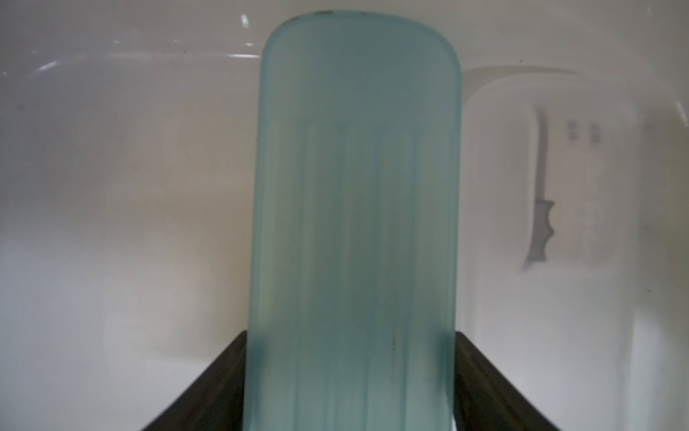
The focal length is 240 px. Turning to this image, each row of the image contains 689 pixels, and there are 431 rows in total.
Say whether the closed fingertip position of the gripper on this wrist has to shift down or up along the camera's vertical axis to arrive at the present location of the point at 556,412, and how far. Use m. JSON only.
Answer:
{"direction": "down", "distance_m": 0.031}

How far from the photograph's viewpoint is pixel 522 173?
100 mm

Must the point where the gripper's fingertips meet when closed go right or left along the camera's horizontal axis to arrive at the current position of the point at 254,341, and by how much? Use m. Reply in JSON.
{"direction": "left", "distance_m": 0.029}

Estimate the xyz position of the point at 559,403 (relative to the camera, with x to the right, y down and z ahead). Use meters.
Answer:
(0.091, 0.078, 0.102)

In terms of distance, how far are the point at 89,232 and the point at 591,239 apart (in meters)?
0.217

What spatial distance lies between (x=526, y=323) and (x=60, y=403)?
0.207 metres

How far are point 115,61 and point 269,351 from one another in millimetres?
128

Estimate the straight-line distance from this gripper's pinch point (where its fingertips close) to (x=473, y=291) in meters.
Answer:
0.058

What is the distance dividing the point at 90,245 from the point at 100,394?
63mm

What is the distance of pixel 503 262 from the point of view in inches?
4.02

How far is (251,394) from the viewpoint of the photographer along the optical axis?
0.074 m

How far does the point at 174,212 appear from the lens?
0.107 meters

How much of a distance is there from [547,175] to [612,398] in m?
0.095

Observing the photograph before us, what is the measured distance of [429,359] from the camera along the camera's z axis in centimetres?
7.9

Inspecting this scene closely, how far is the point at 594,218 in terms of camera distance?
0.101 meters

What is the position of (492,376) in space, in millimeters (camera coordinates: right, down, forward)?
(40, 43, 66)

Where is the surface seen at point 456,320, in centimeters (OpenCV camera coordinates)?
(4.9, 4.6, 10.7)

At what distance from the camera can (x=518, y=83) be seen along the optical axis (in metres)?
0.100

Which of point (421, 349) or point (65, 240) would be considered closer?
point (421, 349)

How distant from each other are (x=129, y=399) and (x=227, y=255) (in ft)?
0.248

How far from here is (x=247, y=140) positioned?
0.106m

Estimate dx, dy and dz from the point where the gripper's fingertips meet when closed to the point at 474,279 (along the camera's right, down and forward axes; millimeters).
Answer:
(55, -22, 9)

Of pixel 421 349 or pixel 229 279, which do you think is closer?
pixel 421 349

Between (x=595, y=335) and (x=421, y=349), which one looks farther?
(x=595, y=335)

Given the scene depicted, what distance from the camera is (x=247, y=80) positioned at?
104mm
